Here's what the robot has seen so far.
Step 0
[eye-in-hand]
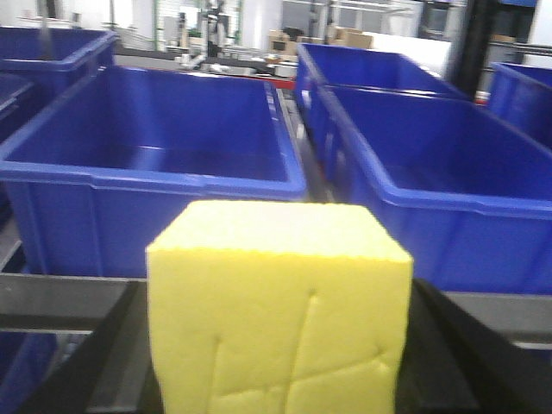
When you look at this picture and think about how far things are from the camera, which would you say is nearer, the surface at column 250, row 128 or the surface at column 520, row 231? The surface at column 520, row 231.
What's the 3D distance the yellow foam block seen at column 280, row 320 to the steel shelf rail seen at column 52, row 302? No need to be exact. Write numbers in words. Fifty-four centimetres.
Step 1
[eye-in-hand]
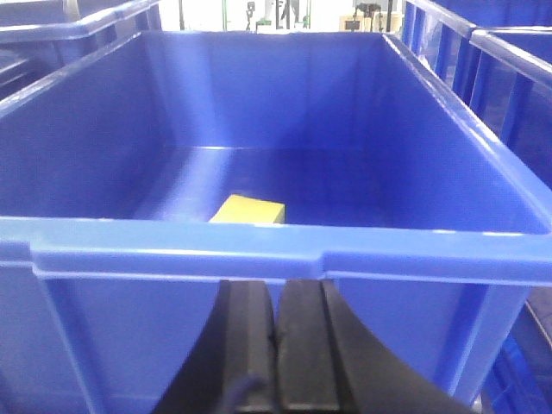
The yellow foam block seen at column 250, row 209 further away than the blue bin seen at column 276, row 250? Yes.
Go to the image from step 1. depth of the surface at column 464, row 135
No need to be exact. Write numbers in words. Twenty-nine centimetres.
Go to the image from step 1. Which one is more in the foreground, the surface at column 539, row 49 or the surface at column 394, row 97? The surface at column 394, row 97.
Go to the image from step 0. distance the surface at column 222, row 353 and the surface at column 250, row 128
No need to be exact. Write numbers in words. Eighty-nine centimetres.
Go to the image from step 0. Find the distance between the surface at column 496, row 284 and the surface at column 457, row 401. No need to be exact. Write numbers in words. Sixty-one centimetres.
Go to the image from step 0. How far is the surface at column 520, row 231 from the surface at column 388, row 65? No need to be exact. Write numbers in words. Ninety-five centimetres.
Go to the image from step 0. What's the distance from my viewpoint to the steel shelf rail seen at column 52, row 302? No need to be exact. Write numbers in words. Fifty-three centimetres.
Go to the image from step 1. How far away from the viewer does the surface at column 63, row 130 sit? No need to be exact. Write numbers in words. Thirty-nine centimetres.
